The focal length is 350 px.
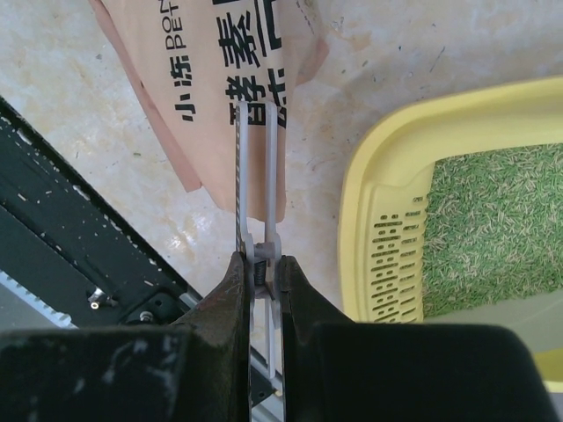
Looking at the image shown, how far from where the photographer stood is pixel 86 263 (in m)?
0.34

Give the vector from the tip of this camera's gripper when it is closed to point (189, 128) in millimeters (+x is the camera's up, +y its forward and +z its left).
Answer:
(70, 51, 50)

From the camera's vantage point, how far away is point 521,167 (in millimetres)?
358

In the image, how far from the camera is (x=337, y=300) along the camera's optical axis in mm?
401

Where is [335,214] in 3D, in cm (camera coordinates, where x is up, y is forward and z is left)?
(0.0, 36.2, -5.7)

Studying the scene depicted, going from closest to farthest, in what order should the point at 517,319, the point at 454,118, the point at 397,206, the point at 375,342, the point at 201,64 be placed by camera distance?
the point at 375,342, the point at 201,64, the point at 454,118, the point at 397,206, the point at 517,319

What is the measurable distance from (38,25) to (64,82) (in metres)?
0.04

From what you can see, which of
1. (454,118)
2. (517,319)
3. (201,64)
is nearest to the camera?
(201,64)

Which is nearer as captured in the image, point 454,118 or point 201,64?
point 201,64

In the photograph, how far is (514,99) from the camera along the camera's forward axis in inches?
9.61

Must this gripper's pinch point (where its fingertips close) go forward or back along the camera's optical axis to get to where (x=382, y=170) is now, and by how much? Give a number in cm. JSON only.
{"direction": "forward", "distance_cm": 9.7}

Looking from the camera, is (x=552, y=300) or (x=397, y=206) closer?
(x=397, y=206)

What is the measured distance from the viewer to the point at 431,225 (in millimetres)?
356

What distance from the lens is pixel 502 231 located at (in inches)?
14.79

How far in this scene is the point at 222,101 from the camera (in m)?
0.17

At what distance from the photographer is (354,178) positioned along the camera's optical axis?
260mm

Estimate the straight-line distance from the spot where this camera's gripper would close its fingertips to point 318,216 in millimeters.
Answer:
216

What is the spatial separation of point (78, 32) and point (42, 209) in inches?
6.31

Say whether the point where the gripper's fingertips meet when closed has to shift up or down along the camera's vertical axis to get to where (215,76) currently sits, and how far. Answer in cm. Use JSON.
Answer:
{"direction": "up", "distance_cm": 8.6}

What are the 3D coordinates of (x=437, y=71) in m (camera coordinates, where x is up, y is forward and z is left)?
(0.134, 0.322, -0.147)

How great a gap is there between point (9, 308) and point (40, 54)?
250 millimetres

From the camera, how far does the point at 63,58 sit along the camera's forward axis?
0.28 metres

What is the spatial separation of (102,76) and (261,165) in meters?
0.21

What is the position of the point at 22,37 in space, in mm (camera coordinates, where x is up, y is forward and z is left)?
(141, 272, 206)

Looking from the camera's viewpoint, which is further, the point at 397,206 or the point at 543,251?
the point at 543,251

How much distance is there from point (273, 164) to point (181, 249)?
23.1 centimetres

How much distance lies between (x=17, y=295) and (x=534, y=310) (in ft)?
1.86
